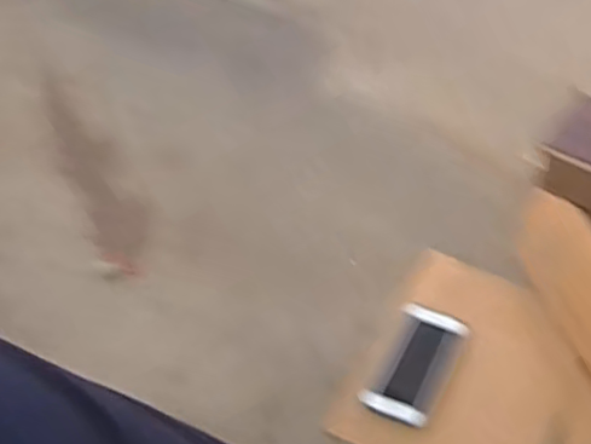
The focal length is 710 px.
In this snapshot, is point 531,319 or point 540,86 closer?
point 531,319

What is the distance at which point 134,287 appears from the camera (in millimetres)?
1088

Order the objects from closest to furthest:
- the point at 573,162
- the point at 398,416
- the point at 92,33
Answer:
the point at 573,162
the point at 398,416
the point at 92,33

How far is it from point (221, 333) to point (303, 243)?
0.568ft

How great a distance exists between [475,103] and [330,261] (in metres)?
0.371

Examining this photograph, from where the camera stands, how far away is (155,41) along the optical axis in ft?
4.565

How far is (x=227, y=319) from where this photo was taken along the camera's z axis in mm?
1044

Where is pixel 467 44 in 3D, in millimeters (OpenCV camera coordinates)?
(297, -307, 1237)

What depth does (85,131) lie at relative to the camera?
4.194 feet

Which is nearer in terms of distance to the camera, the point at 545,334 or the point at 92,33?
the point at 545,334

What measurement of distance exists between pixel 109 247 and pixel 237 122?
277 millimetres

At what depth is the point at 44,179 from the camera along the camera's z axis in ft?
3.985

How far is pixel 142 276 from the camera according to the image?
1099 mm

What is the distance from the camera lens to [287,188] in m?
1.148

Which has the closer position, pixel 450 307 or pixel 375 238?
pixel 450 307

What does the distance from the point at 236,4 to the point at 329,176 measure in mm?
442

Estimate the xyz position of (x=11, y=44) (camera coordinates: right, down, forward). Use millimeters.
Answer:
(-467, -301, 1480)

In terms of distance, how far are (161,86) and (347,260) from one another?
463 mm

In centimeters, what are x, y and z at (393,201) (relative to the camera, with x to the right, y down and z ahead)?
(14.9, -3.0, 108.5)

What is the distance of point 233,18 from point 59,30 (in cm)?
31.1

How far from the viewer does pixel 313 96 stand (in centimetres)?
122.3

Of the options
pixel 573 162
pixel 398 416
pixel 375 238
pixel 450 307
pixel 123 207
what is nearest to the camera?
pixel 573 162

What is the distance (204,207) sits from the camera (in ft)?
3.797
